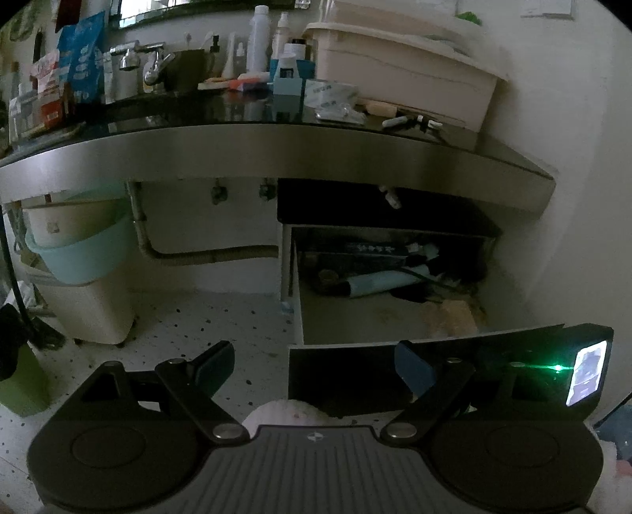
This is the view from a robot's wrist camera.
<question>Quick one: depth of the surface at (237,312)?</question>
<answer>The camera is 104.7 centimetres from the surface at (237,312).</answer>
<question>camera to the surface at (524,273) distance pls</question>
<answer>That's 45.5 centimetres.</answer>
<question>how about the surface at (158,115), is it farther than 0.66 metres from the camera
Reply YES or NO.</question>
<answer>NO</answer>
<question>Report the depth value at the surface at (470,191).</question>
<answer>37.0 centimetres or so.</answer>
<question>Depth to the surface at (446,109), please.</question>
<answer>Close to 47.5 centimetres.</answer>
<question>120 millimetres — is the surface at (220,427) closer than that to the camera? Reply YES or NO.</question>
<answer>YES</answer>
